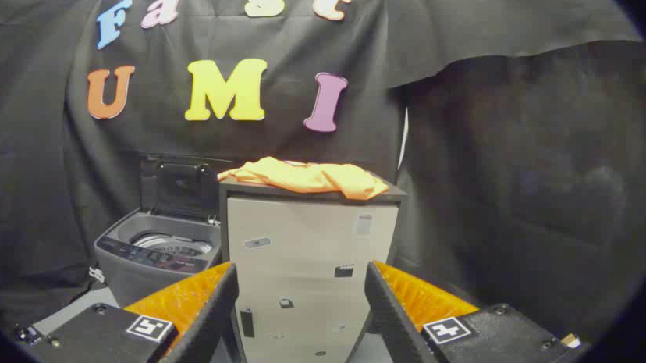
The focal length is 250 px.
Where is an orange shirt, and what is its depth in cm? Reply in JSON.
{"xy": [305, 178], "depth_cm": 52.8}
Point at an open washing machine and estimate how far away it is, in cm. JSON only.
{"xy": [165, 254], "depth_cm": 56.6}
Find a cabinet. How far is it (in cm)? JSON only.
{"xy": [305, 274], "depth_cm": 55.4}
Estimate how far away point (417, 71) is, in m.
0.80
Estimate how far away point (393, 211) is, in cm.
53.7
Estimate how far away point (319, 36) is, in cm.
100.4
